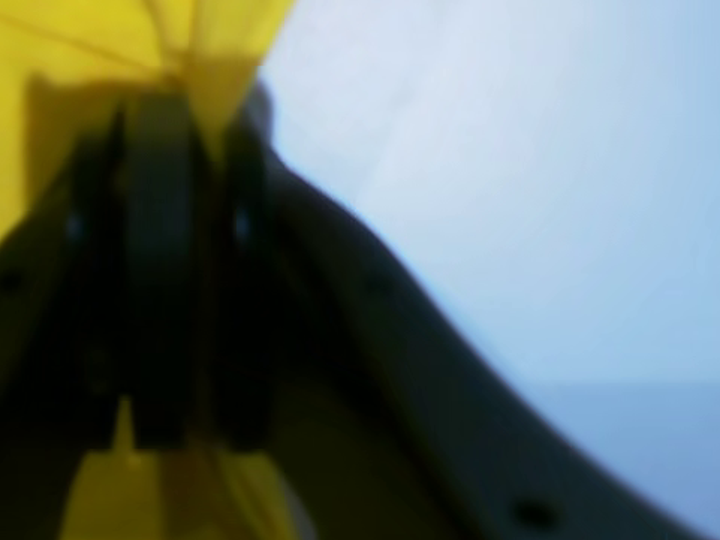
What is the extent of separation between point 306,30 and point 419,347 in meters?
0.063

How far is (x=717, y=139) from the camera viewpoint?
0.135 m

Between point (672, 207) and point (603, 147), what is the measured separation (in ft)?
0.045

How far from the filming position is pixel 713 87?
0.133 meters

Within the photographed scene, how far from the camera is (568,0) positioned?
0.129m

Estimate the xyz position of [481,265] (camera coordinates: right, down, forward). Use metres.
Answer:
(0.018, -0.001, 0.134)

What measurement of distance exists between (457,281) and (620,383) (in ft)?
0.097

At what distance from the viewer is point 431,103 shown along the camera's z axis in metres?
0.129

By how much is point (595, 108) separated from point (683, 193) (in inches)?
0.73

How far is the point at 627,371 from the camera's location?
0.457 feet

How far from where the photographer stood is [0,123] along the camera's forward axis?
11.6cm

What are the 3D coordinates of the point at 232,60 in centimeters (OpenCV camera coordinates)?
(-1.9, -3.0, 11.6)

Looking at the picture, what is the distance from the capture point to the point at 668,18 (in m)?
0.131

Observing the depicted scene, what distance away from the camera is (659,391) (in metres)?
0.140

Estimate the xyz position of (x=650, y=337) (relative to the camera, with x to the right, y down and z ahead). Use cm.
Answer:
(4.3, 1.0, 13.9)

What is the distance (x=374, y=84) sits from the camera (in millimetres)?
128
